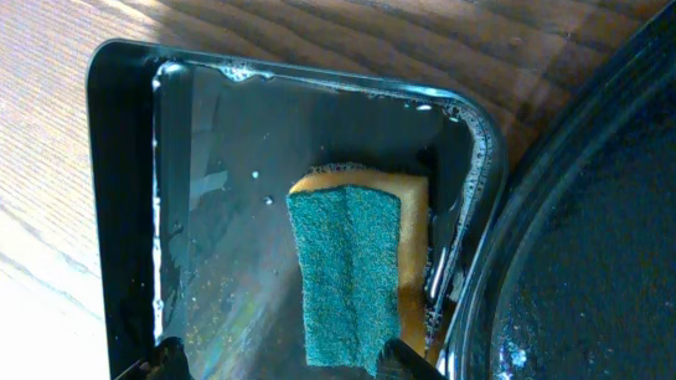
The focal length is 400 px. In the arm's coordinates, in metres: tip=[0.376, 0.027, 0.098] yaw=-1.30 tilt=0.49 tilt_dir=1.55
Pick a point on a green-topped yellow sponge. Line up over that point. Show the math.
Green-topped yellow sponge: pixel (349, 280)
Where the gripper would land: (367, 251)
Gap right in the image ≈ -0.007 m
Gap up in the image ≈ -0.015 m
Image right, in the arm's axes = (cos(yaw), sin(yaw)) = (cos(-1.30), sin(-1.30)) = (0.267, -0.964)
Image up, in the arm's axes = (-sin(yaw), cos(yaw)) = (0.964, 0.267)
Move = gap right × image right + gap up × image up = -0.007 × (0.267, -0.964) + (-0.015) × (0.964, 0.267) = (-0.016, 0.003) m
New position = tip + move = (0.376, 0.027) + (-0.016, 0.003) = (0.360, 0.030) m
Distance to move = √((-0.016)² + 0.003²) = 0.016 m
Already lined up (within 0.02 m)? 0.016 < 0.02, so yes
